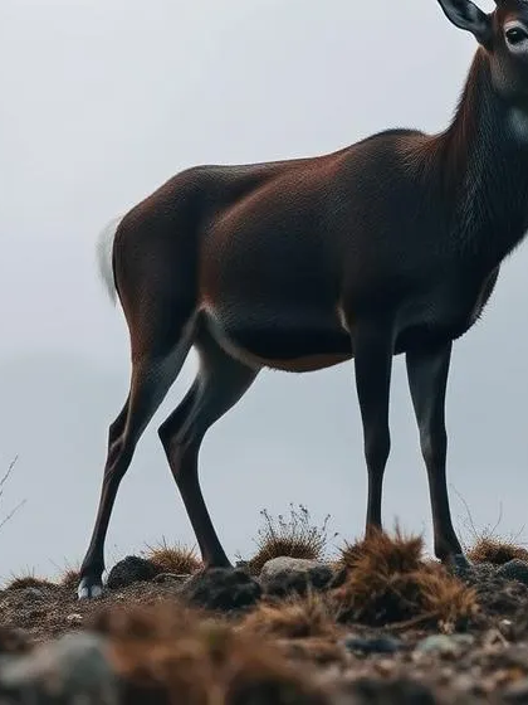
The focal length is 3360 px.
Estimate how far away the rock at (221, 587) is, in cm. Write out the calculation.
Edge pixels: (181, 593), (261, 588)
Real size ≈ 41.1 cm
Size in the image = √((261 - 181)² + (593 - 588)²) = 80 px
Distance = focal length · real size / size in the image = 3360 · 41.1 / 80 = 1726.2 cm
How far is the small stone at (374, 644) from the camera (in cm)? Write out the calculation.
Edge pixels: (345, 647), (401, 644)
Real size ≈ 23.2 cm
Size in the image = √((401 - 345)² + (647 - 644)²) = 56 px
Distance = focal length · real size / size in the image = 3360 · 23.2 / 56 = 1392.0 cm
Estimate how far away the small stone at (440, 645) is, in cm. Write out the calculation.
Edge pixels: (416, 645), (471, 645)
Real size ≈ 22.5 cm
Size in the image = 471 - 416 = 55 px
Distance = focal length · real size / size in the image = 3360 · 22.5 / 55 = 1374.5 cm
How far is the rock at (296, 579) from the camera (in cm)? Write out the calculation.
Edge pixels: (259, 574), (334, 574)
Real size ≈ 40.0 cm
Size in the image = 334 - 259 = 75 px
Distance = focal length · real size / size in the image = 3360 · 40.0 / 75 = 1792.0 cm
